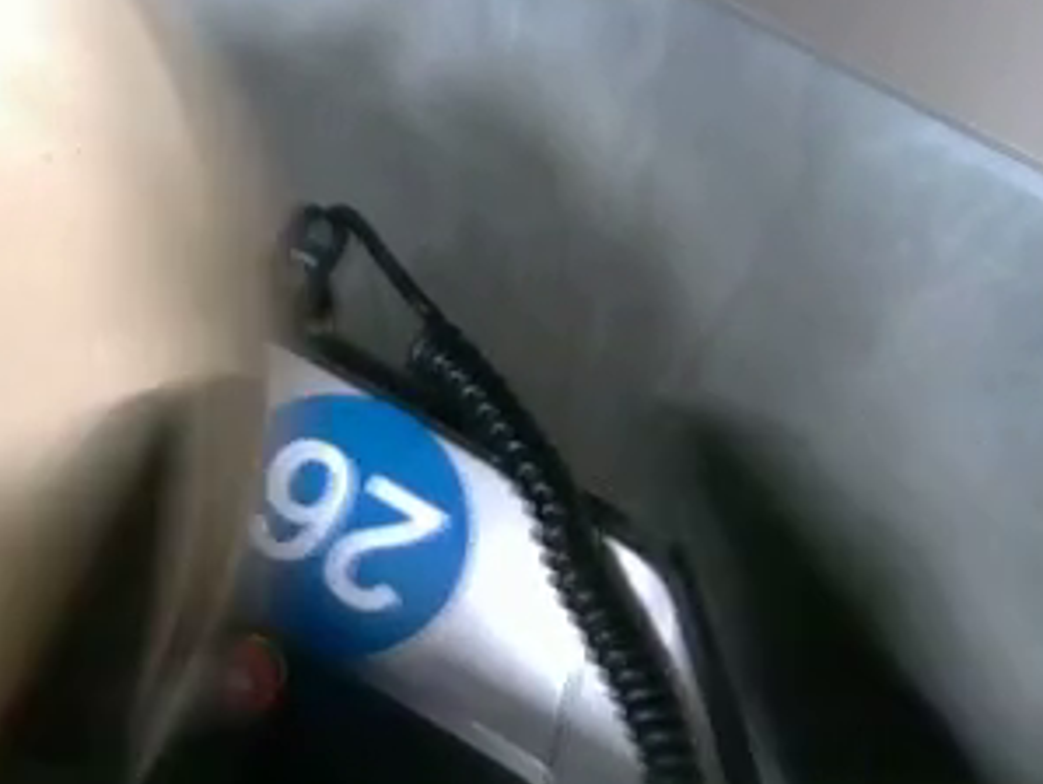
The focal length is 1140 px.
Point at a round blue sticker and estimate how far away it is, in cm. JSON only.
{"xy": [365, 505], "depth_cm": 45.7}
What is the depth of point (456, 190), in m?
0.645
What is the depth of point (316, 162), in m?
0.661
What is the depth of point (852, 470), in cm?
62.3
